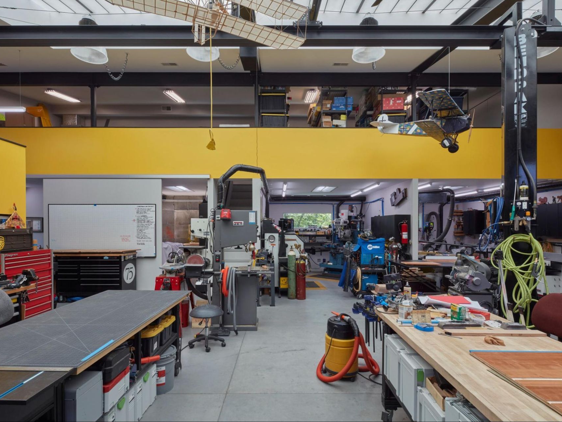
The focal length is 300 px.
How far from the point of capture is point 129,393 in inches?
85.2

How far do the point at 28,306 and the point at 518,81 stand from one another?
6585mm

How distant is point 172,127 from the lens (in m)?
6.28

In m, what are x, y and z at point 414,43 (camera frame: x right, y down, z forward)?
(1.82, -2.30, 4.18)

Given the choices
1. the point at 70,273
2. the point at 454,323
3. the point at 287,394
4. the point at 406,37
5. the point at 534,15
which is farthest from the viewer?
the point at 70,273

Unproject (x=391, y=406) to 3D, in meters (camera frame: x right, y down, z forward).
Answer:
(0.84, 1.48, 2.31)

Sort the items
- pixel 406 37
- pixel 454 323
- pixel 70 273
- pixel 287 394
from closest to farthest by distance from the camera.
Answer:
pixel 454 323 → pixel 287 394 → pixel 406 37 → pixel 70 273

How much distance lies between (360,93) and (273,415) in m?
8.05

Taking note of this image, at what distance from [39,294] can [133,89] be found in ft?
19.2

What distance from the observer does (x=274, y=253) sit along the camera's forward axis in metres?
6.35

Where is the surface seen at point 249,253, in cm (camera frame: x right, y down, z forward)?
(-62, 82, 588)

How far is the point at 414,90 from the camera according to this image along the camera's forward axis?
21.5 ft

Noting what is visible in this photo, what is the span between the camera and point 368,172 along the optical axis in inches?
244

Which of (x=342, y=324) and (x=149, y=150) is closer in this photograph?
(x=342, y=324)

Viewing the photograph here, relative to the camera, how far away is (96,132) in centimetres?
604

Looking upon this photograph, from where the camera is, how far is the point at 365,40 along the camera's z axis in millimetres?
4139

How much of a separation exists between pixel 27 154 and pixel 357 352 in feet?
22.9

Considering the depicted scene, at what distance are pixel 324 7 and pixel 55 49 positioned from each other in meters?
4.80

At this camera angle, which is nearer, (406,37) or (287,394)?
(287,394)

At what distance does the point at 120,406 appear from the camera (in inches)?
80.1

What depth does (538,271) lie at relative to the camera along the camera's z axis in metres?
2.94

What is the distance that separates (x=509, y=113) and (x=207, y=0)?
3.40 metres
